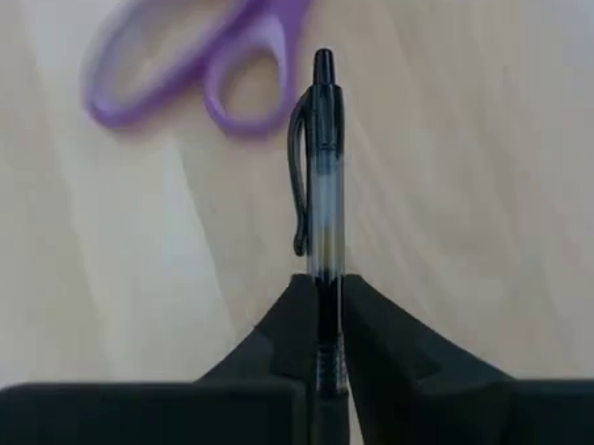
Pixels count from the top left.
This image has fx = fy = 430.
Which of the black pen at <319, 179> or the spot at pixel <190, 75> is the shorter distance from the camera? the black pen at <319, 179>
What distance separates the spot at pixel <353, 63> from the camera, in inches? 6.3 in
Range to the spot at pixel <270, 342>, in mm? 70 mm
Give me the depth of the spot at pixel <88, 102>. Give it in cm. 16.6 cm
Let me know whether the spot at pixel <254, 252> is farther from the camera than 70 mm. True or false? true
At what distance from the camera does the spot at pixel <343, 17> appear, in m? 0.163 m
